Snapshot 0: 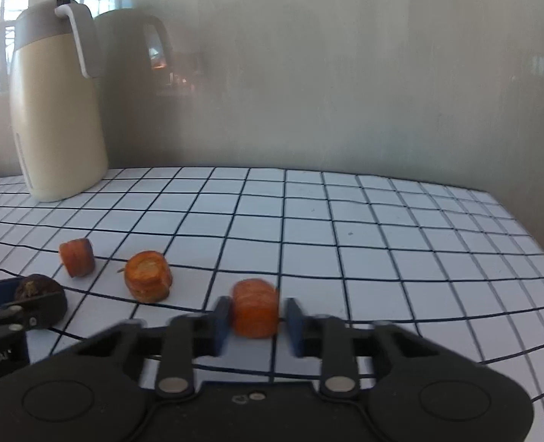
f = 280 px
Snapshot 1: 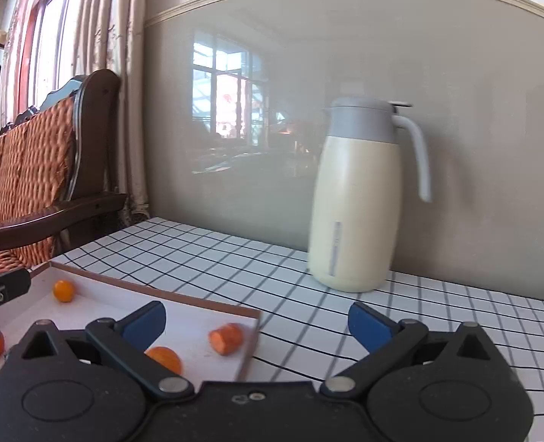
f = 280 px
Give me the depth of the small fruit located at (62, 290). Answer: 30.3 centimetres
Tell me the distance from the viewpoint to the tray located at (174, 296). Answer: 29.3 centimetres
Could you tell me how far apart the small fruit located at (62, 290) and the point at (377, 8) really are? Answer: 68.7 centimetres
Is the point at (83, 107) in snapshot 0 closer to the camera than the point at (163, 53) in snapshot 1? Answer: yep
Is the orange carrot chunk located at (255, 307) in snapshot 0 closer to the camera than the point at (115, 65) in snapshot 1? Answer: yep
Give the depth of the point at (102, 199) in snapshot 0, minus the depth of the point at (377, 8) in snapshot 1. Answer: -8.1 centimetres
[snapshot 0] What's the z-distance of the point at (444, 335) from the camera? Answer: 15.7 centimetres
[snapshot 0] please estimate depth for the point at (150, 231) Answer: 24.9 centimetres
